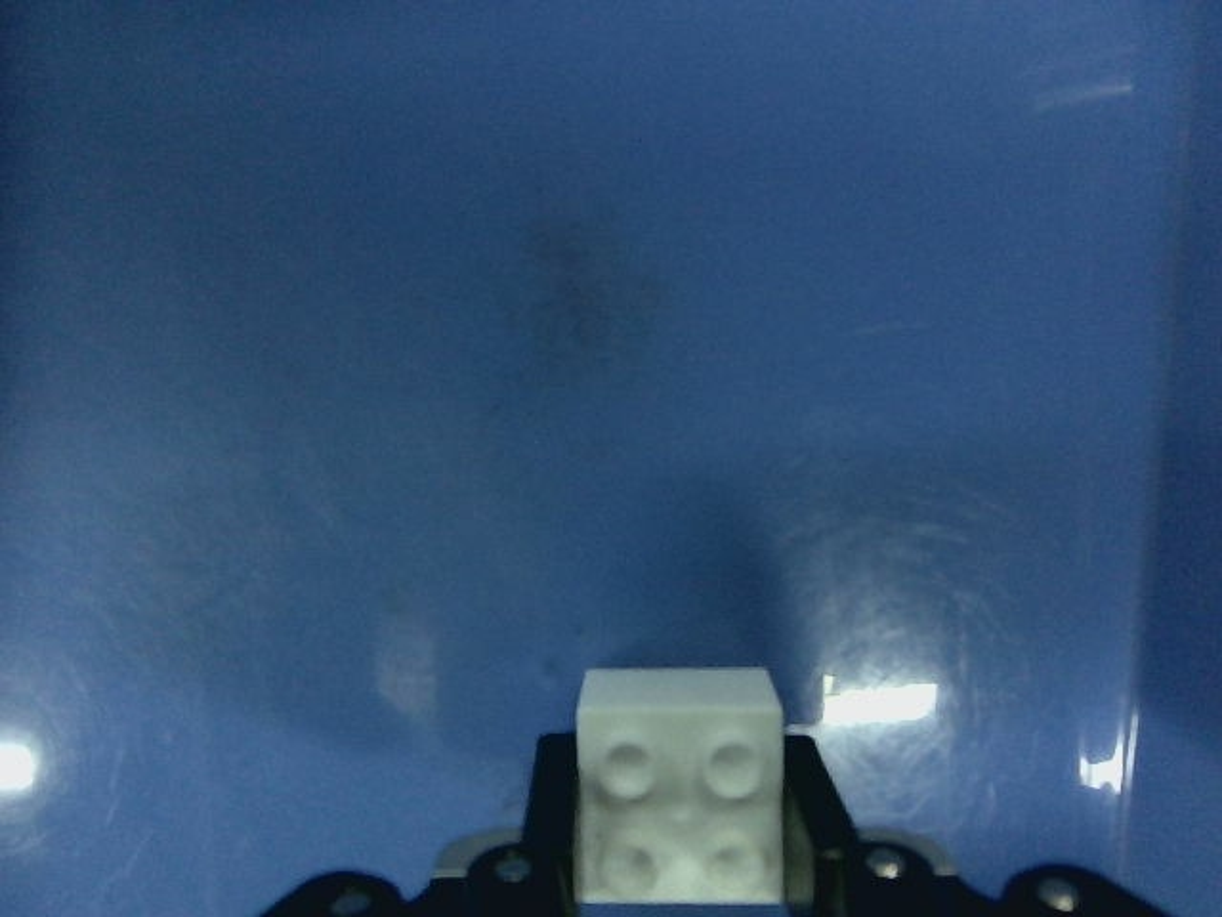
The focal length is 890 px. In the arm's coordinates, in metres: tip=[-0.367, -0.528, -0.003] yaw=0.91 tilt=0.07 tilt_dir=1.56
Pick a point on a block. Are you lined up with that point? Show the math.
Block: at (680, 765)
Spot straight below the gripper: (684, 779)
Error right in the picture ≈ -0.004 m
Error up in the picture ≈ 0.011 m
Picture right, in the arm's axes = (cos(yaw), sin(yaw)) = (cos(0.91), sin(0.91)) = (0.614, 0.790)
Picture up, in the arm's axes = (-sin(yaw), cos(yaw)) = (-0.790, 0.614)
Move = error right × picture right + error up × picture up = -0.004 × (0.614, 0.790) + 0.011 × (-0.790, 0.614) = (-0.011, 0.004) m
New position = tip + move = (-0.367, -0.528) + (-0.011, 0.004) = (-0.378, -0.524) m
Distance to move = √((-0.011)² + 0.004²) = 0.012 m
Lined up (within 0.02 m)? 0.012 < 0.02, so yes
